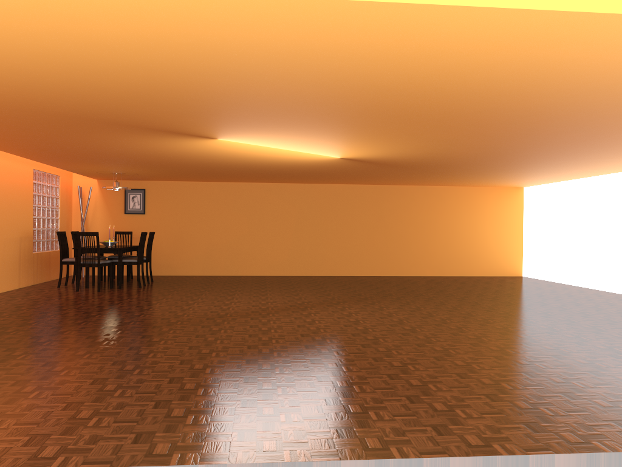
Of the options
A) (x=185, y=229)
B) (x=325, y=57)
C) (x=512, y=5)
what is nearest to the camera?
(x=512, y=5)

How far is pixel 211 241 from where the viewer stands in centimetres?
985

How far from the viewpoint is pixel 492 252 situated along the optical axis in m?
10.4

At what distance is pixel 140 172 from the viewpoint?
8.28 m

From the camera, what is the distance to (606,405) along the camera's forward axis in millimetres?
2689

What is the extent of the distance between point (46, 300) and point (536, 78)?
5749mm

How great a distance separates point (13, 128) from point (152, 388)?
3059 mm

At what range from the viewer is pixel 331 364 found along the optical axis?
3446mm

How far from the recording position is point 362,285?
839 centimetres

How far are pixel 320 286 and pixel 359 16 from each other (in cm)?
623

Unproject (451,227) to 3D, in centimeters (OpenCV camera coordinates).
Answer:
(267, -11, 1027)

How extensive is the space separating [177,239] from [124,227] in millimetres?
970

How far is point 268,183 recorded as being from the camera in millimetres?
9943

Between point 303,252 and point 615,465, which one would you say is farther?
point 303,252

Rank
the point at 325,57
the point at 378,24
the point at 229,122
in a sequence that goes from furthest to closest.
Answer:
the point at 229,122 → the point at 325,57 → the point at 378,24

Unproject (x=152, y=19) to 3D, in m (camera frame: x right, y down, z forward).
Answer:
(-0.65, -0.88, 2.20)

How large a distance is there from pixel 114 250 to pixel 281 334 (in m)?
4.09

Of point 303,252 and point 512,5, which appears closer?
point 512,5

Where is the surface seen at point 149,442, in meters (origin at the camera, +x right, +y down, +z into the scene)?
(-0.65, 0.84, 2.16)

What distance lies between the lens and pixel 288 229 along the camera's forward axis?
32.8 ft

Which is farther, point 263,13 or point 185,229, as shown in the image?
point 185,229

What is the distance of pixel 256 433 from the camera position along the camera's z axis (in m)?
2.27

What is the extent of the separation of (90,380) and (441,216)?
8204mm
